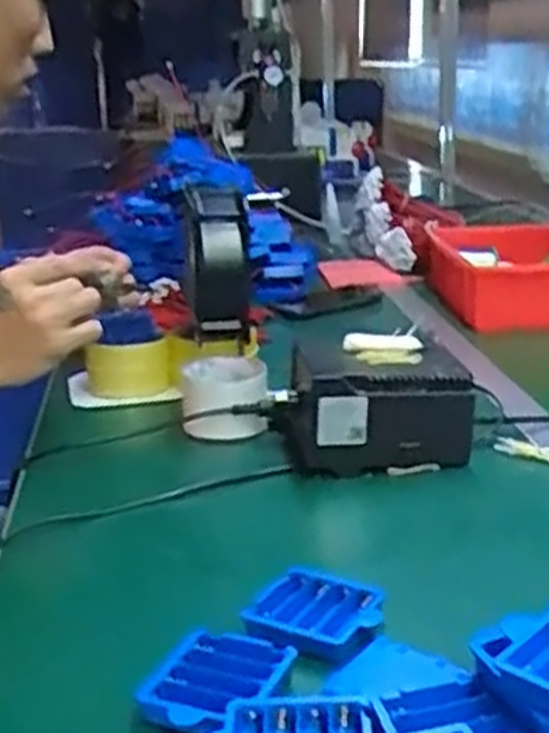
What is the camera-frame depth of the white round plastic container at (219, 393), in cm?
89.7
